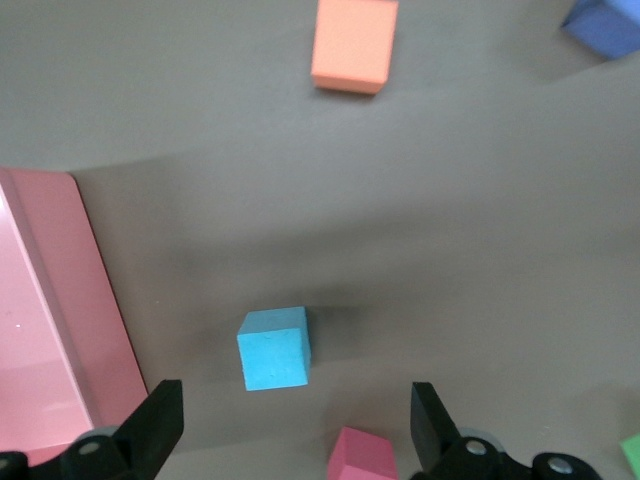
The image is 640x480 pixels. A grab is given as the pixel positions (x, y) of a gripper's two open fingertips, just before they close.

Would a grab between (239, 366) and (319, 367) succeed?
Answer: Yes

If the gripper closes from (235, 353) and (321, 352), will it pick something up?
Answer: Yes

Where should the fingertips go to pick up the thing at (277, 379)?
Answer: [[237, 349], [316, 342]]

